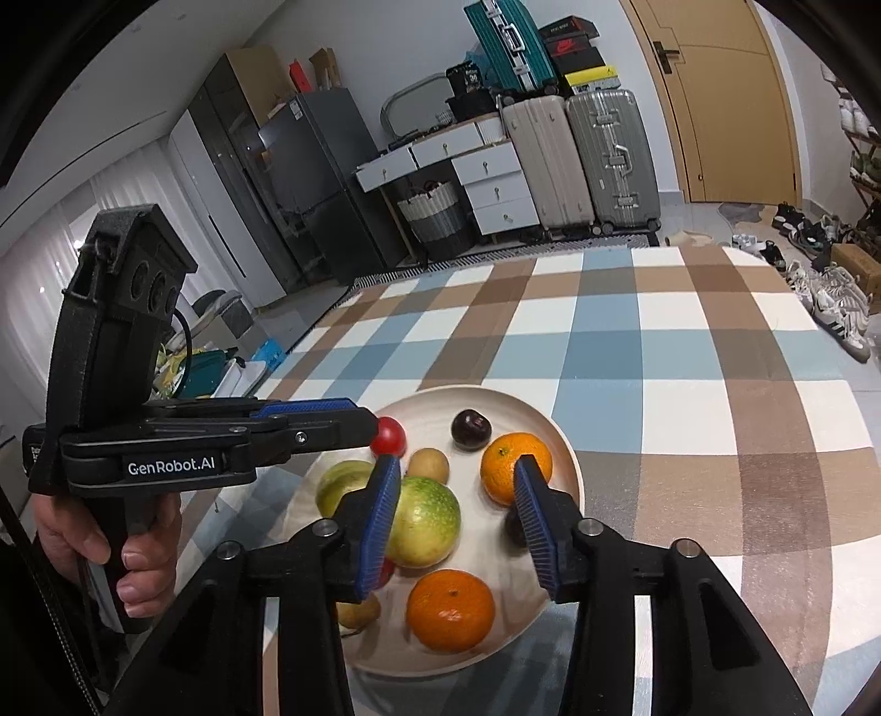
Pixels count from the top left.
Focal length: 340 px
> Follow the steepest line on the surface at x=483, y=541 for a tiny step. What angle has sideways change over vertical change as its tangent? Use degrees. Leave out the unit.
89
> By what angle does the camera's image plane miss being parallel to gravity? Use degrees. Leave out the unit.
32
